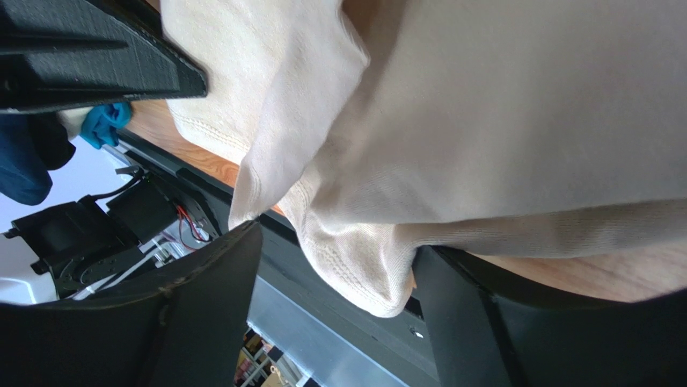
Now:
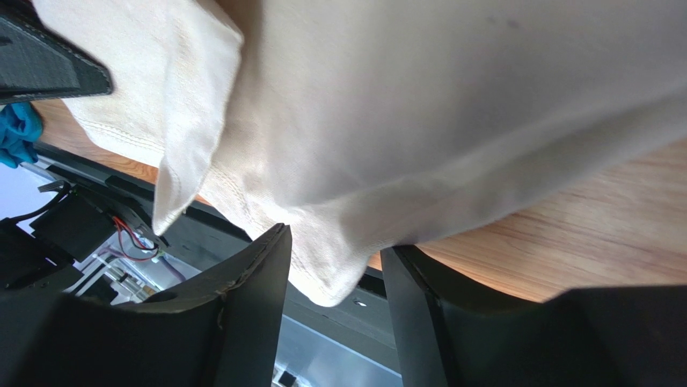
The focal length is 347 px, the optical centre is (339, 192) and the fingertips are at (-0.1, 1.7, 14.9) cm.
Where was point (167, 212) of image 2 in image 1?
[245, 211]
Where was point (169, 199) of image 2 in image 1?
[248, 199]
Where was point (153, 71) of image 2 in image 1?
[254, 76]
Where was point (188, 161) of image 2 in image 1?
[275, 167]
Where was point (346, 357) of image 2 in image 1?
[373, 372]
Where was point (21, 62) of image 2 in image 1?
[133, 65]
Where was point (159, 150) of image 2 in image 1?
[242, 149]
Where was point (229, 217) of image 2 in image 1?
[293, 225]
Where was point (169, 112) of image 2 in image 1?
[267, 117]
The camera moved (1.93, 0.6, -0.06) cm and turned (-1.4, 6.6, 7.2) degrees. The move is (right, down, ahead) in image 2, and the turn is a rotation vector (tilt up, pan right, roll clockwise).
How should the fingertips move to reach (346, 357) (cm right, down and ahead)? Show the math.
In image 1: (373, 372)
Lens distortion: small
Without the rotation = (373, 372) rotated by (1.4, -6.6, -7.2) degrees = (354, 357)
Shift in x = 354 - 346 = 8 px, too small to triangulate
Depth ~ 32.9 cm
Right of the camera = (x - centre x) * depth / focal length = (346 - 339) * 32.9 / 347 = 0.7 cm
Down from the camera = (y - centre y) * depth / focal length = (357 - 192) * 32.9 / 347 = 15.6 cm
Offset = (right, down, depth) - fingertips = (0.7, 15.6, 32.9) - (-0.1, 1.7, 14.9) = (0.8, 13.9, 18.0) cm
Between the fingers? no
